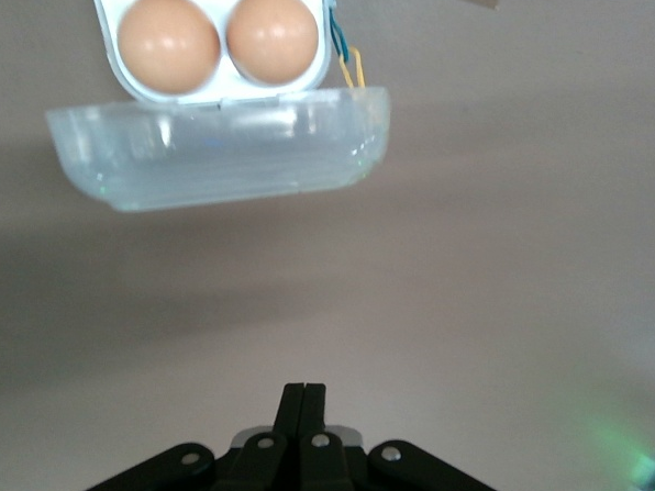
**Question:** camera to the lid at <220, 160> distance pls
No need to be exact.
**Answer:** 0.12 m

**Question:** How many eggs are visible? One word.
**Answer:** Two

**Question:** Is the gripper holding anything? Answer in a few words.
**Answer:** No, it's empty.

**Question:** How far off is pixel <88, 311> from pixel <372, 353>? No need to be exact.
**Answer:** 0.20 m

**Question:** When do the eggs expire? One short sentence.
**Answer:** I can't tell that from the photo.

